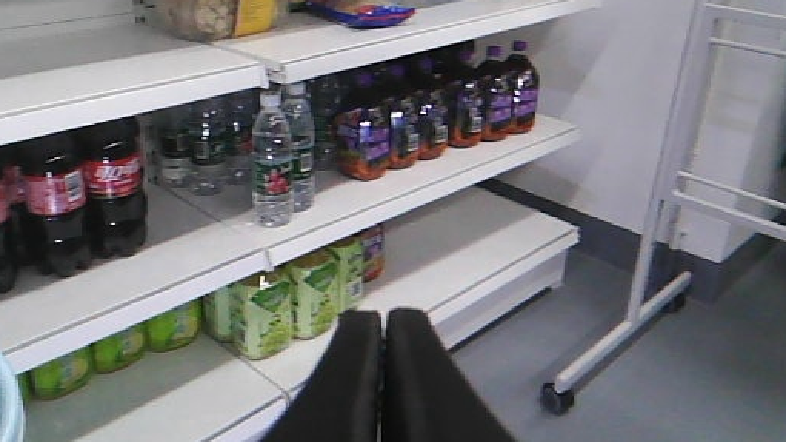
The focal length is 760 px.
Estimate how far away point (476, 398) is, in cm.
9.0
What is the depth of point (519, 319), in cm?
174.6
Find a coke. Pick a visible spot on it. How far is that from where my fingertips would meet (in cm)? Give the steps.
Where the fingertips would meet: pixel (383, 364), depth ≈ 12.0 cm
Coke: pixel (111, 151), depth ≈ 106.9 cm
Ahead = object depth - fingertip depth = 106.9 - 12.0 = 94.9 cm
Right of the fingertips ≈ -37.9 cm
Down from the fingertips ≈ -6.2 cm
Distance = √(ahead² + right² + down²) = √(94.9² + (-37.9)² + (-6.2)²) = 102.4 cm
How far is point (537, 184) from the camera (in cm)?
211.5
